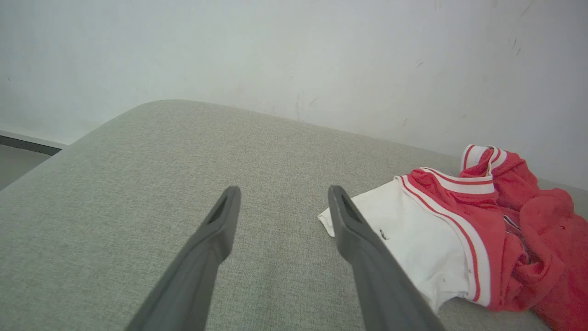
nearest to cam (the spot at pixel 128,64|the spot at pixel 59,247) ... The spot at pixel 59,247.
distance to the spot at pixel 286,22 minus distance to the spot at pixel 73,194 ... 0.253 m.
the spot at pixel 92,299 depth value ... 0.142 m.
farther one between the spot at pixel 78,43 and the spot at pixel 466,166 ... The spot at pixel 78,43.
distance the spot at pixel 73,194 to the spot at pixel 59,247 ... 0.061 m.
